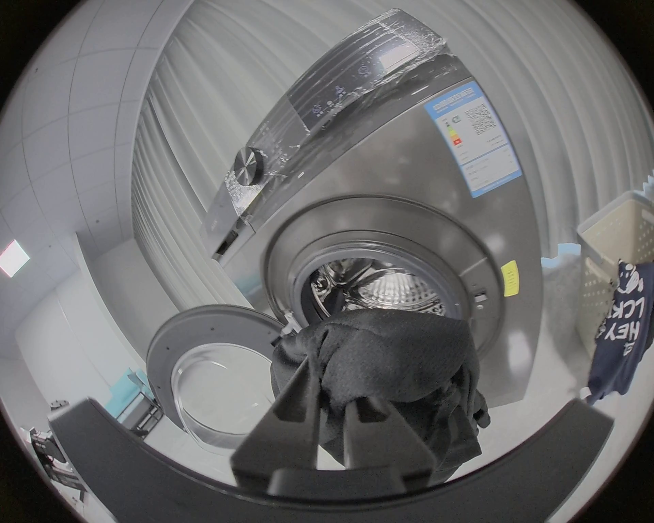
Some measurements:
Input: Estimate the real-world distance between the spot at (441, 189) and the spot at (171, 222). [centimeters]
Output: The distance is about 220.6 cm.
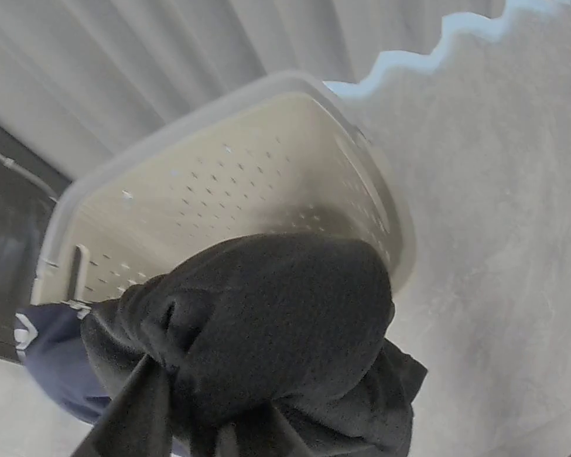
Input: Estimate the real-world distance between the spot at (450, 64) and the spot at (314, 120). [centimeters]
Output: The distance is about 61.6 cm.
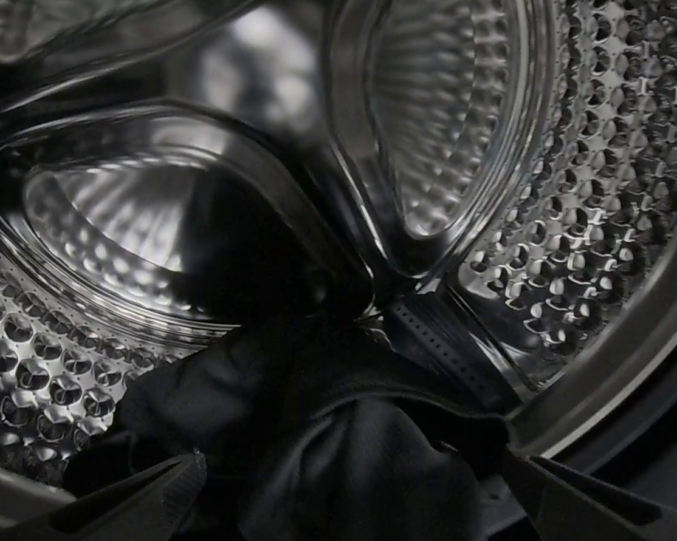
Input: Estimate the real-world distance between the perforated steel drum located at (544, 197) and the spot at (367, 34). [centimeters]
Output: The distance is about 20.8 cm.
